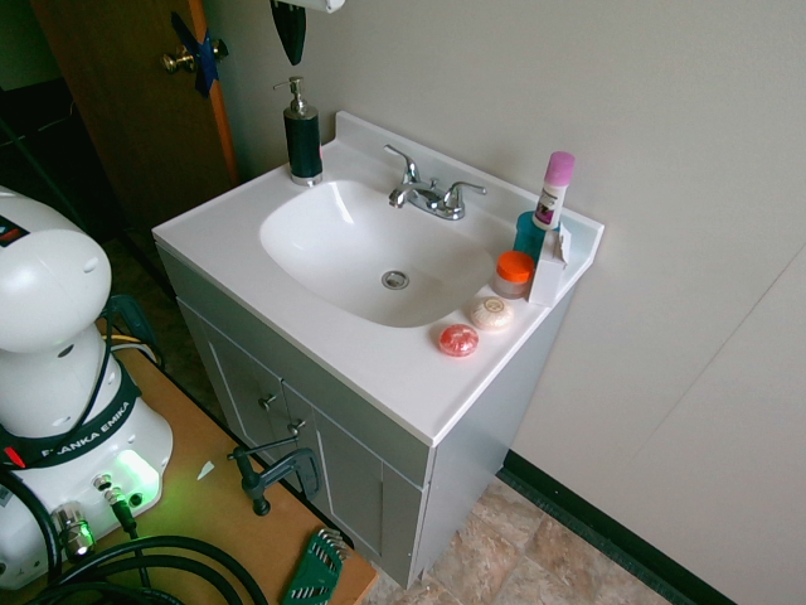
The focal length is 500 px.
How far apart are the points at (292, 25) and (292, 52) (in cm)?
4.5
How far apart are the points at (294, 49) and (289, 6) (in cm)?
6.8
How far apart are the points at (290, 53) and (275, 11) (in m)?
0.07
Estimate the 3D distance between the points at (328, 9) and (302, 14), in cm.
7.5
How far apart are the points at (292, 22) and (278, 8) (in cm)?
3.1
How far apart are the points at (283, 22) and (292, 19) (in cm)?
2.1
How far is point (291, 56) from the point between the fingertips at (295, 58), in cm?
0.8
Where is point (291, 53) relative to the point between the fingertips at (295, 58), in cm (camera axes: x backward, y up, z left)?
0.6, 0.6, 0.5
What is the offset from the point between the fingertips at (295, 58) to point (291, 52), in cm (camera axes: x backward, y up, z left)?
0.8, 0.8, 0.5
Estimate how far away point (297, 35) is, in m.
0.86
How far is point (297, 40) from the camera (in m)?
0.87
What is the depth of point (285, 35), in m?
0.87
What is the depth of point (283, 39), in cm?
87.4
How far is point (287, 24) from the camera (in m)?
0.86
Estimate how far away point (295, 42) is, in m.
0.87
